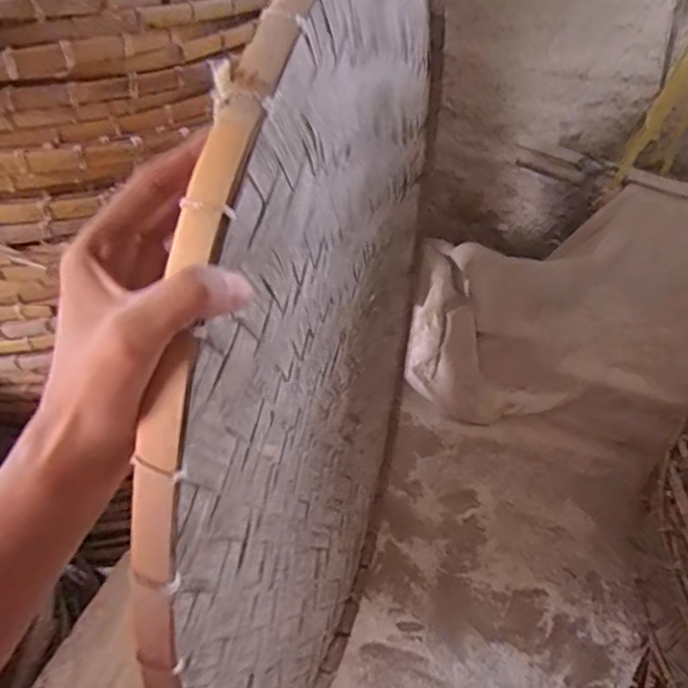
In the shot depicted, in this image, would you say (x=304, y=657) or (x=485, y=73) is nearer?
(x=304, y=657)

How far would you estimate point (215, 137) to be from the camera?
0.852ft

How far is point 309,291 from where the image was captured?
42.0cm

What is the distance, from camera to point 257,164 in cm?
29.6

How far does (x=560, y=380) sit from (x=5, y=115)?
2.767ft

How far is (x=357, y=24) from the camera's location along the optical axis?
1.281 ft

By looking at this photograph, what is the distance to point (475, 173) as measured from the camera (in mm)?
1138

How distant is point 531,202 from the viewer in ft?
3.75

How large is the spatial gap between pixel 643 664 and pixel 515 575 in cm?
17.8

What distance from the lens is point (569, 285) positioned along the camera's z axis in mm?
972

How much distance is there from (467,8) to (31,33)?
2.332 feet

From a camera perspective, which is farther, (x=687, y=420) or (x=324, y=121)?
(x=687, y=420)

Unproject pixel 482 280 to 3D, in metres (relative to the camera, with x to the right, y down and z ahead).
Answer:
(0.239, -0.110, 1.007)

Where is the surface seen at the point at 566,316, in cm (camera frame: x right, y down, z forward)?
(37.8, -4.7, 98.1)

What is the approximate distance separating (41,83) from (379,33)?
0.34 metres

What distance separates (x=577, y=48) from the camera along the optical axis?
0.95m

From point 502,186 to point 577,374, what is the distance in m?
0.40

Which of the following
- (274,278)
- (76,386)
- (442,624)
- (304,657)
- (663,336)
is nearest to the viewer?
(76,386)

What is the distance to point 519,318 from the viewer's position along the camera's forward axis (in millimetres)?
995

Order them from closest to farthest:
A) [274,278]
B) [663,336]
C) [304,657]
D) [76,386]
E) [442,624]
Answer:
[76,386] → [274,278] → [304,657] → [442,624] → [663,336]

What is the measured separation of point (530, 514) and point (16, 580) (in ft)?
2.46

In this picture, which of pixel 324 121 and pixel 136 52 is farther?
pixel 136 52

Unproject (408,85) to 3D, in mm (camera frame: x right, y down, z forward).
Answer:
(66, -260, 588)
